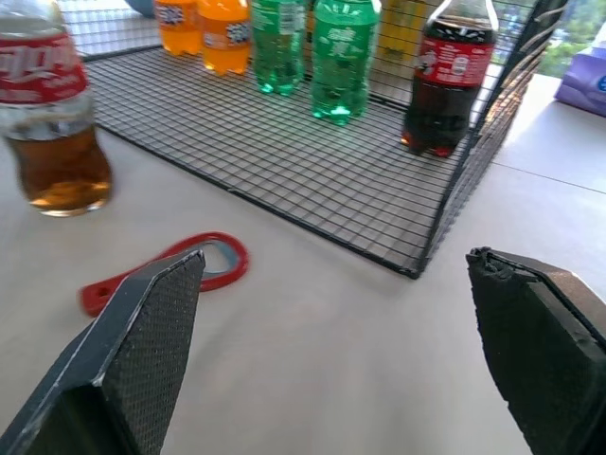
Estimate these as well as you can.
In this picture, how far from the camera is the point at (196, 147), in millimeters? Format: JSON Answer: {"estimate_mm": 334}
In this picture, how far from the camera is the point at (172, 45), in millimeters? Format: JSON Answer: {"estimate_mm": 521}
In this picture, how far from the camera is the point at (121, 217), in millimeters? Format: JSON Answer: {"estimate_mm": 252}
